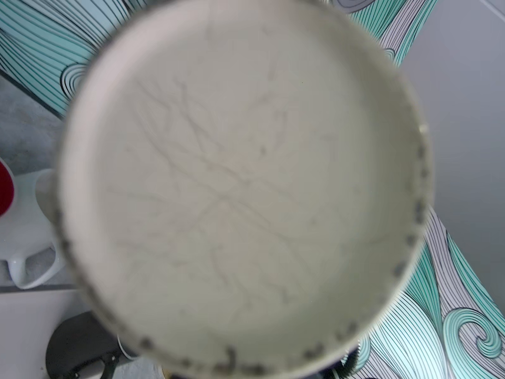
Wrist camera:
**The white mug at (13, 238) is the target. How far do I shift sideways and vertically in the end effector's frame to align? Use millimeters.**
left: 256mm, then down: 60mm

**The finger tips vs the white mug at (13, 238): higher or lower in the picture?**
lower

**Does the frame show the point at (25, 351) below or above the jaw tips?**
below

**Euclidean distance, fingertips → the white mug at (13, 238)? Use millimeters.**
296mm

